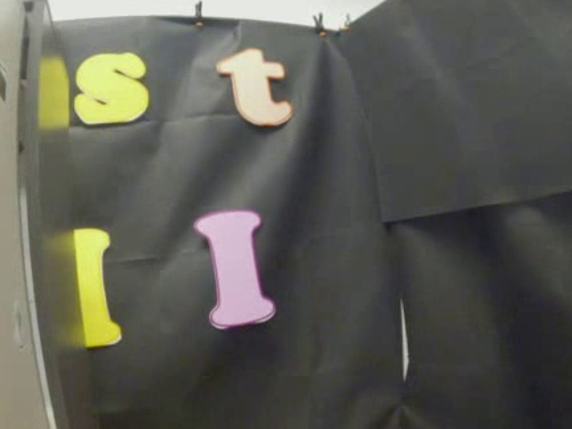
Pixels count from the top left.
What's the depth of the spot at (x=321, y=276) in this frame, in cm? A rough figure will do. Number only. 119
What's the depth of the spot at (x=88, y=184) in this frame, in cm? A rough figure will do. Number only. 97
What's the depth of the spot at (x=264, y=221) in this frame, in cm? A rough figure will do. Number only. 113
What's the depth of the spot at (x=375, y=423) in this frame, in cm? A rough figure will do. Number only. 119
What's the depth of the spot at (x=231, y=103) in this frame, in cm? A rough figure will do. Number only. 117
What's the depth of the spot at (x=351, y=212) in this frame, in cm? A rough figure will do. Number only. 127
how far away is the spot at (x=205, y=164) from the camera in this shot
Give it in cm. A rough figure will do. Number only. 111
